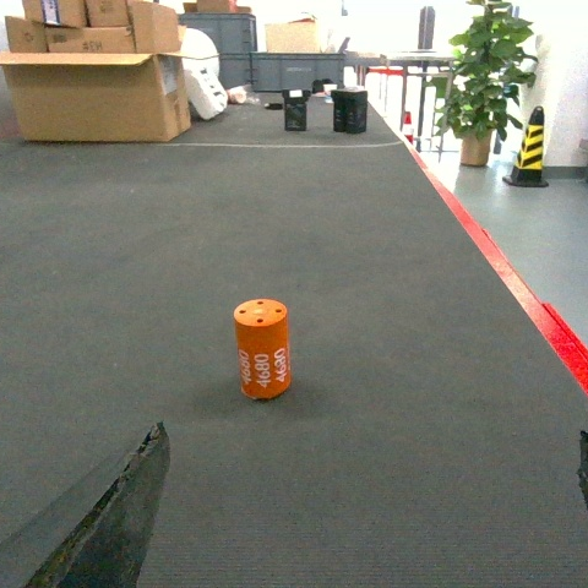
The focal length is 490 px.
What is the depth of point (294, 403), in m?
0.422
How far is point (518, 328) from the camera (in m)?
0.537
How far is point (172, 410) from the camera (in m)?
0.415
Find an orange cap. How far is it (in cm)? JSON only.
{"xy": [262, 348], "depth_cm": 39.9}
